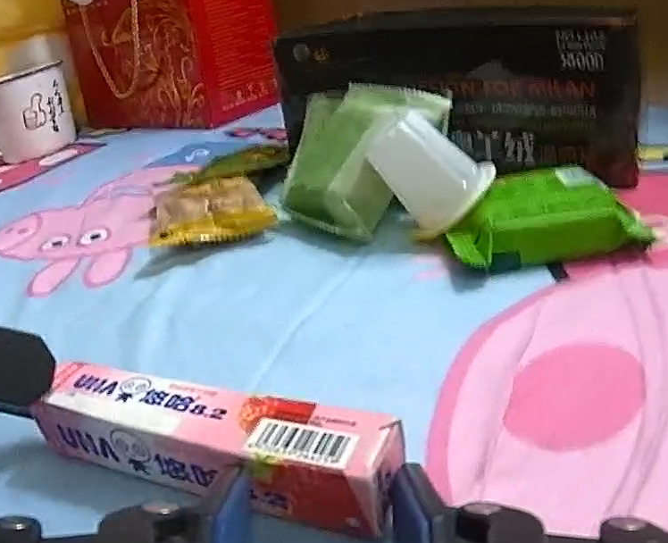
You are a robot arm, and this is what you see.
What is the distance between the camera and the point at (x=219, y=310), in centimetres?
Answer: Approximately 26.1 cm.
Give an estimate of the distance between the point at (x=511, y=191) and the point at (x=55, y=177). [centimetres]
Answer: About 37.6 cm apart.
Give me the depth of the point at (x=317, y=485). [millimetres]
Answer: Around 132 mm.
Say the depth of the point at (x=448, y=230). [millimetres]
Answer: Depth: 270 mm.
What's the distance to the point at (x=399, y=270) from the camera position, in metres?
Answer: It's about 0.264 m away.
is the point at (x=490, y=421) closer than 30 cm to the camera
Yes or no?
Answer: yes
